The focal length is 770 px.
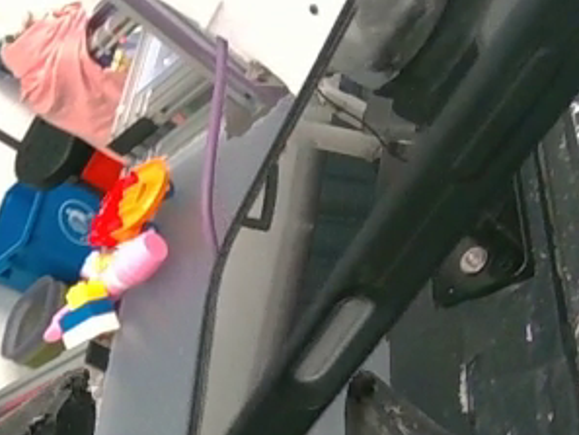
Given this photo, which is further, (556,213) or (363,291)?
(556,213)

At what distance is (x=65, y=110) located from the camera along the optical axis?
1.43 meters

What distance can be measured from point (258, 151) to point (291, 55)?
1.231 ft

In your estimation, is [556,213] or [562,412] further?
[556,213]

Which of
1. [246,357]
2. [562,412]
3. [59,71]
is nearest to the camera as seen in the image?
[246,357]

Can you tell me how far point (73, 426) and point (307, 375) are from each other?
0.145 ft

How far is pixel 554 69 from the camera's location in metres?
0.08

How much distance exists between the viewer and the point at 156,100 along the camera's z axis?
1055 millimetres

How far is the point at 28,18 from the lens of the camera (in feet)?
4.58

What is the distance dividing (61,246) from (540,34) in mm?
2349

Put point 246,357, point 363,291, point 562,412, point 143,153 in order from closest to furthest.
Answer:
point 363,291, point 246,357, point 562,412, point 143,153

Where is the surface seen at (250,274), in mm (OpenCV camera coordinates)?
(-8, 12, 159)

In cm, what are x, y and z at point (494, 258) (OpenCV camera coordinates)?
(13.2, 2.7, 50.8)

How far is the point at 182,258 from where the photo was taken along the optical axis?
2.687 feet

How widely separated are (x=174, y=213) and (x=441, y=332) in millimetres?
457

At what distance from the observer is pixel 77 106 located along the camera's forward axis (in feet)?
4.67

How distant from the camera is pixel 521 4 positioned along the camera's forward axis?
3.27 inches

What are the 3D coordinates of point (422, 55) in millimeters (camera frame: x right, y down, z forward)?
(17, -21, 105)

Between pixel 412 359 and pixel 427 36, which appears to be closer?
pixel 427 36

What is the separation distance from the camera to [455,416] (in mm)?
464

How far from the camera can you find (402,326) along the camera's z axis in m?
0.54

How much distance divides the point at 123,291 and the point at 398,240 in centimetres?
80.7

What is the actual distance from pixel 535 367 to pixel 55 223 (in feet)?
6.75
